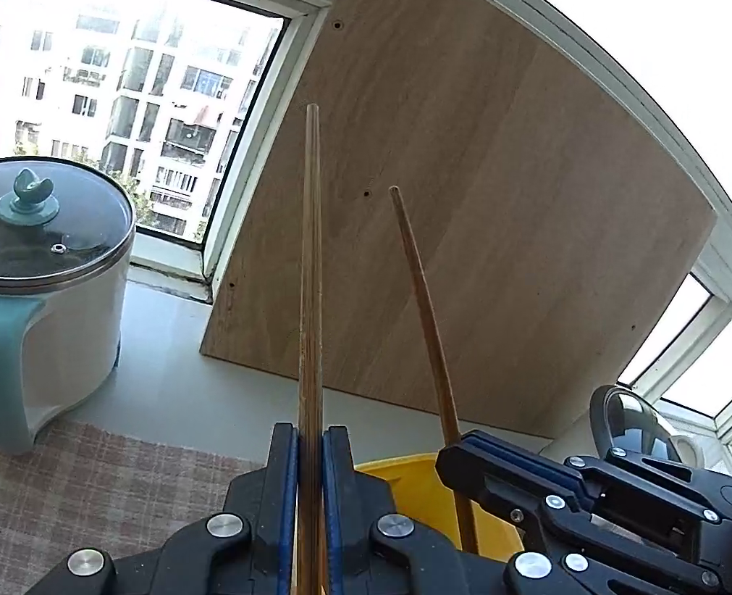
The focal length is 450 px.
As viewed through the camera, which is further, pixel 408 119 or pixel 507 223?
pixel 507 223

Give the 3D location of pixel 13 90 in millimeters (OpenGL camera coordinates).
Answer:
(-381, 244, -344)

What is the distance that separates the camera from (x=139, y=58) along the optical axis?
36.8 centimetres

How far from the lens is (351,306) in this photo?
43.0cm

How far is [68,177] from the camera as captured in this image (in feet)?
0.946

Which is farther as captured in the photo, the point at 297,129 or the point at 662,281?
the point at 662,281

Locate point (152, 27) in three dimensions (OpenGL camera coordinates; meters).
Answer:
(-0.201, 0.276, -0.351)

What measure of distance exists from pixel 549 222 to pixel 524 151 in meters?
0.082

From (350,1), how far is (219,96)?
0.607 feet

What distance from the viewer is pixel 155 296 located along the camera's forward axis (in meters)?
0.453

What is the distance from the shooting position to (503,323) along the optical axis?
1.572 ft

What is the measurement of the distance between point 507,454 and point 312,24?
0.356m

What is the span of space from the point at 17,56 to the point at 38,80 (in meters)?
0.044

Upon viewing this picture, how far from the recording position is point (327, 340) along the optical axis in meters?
0.445

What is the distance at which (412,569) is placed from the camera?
6.5cm

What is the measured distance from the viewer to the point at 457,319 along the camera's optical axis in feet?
1.520

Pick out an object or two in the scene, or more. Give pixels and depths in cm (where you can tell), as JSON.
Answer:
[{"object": "wooden chopstick", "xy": [309, 274]}, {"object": "yellow tub", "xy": [400, 484]}, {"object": "large wooden board", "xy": [472, 230], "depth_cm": 41.5}]
